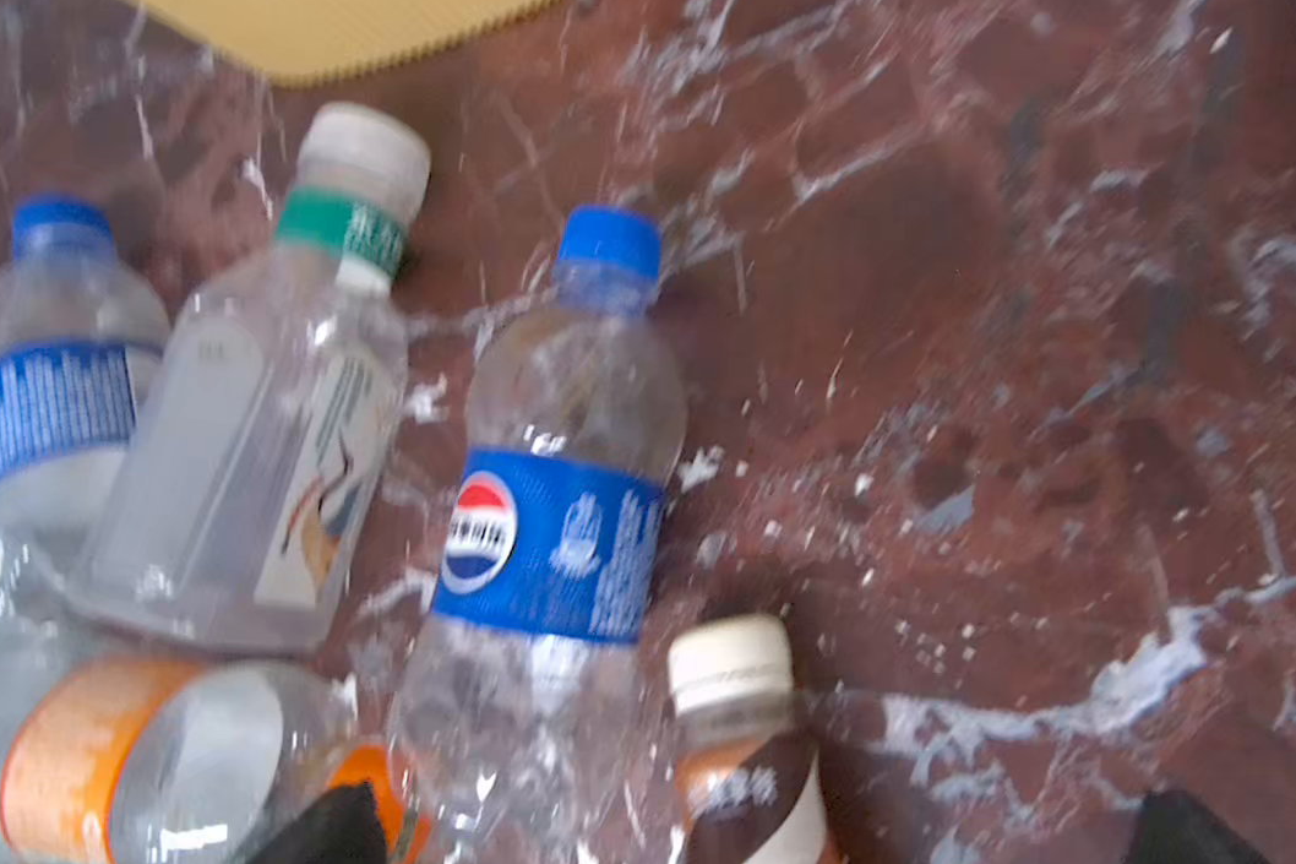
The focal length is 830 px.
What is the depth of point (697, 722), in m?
0.185
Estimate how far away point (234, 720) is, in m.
0.237
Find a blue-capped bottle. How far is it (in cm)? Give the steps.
Pixel: (518, 688)
Opposite edges: (455, 499), (654, 548)
Span in pixels = √((654 − 455)² + (548 − 499)²) = 205 px
Actual span ≈ 5.2 cm
Distance = focal length × actual span ÷ span in pixels = 830 × 5.2 ÷ 205 = 21.1 cm
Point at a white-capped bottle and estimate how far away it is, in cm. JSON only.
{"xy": [216, 565], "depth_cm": 23.3}
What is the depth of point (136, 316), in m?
0.305
